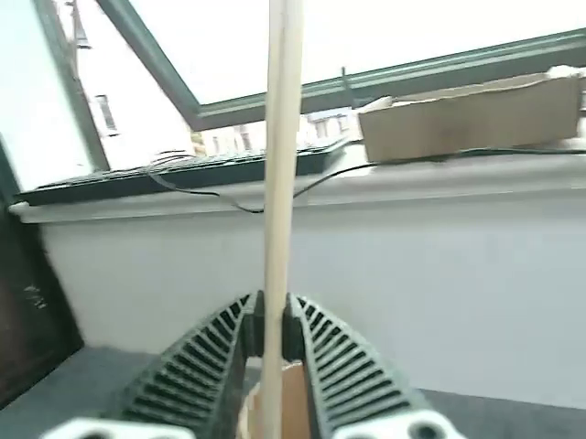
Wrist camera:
Input: The cardboard box located at (467, 120) and the spot at (58, 289): distance in cm? Return JSON.
Output: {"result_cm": 68.3}
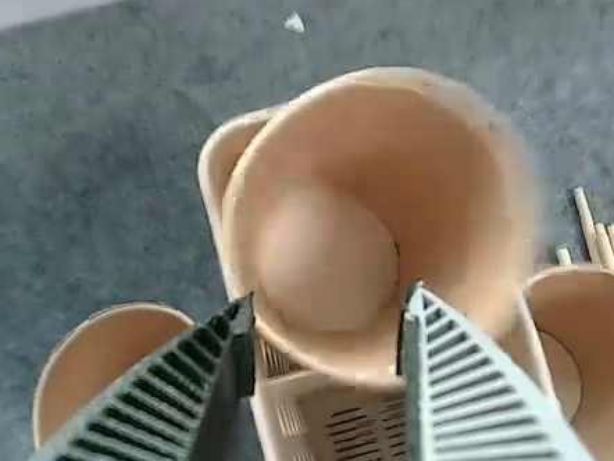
Input: The spot at (50, 320) and the spot at (40, 60): distance in cm? Return JSON.
Output: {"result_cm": 15.4}
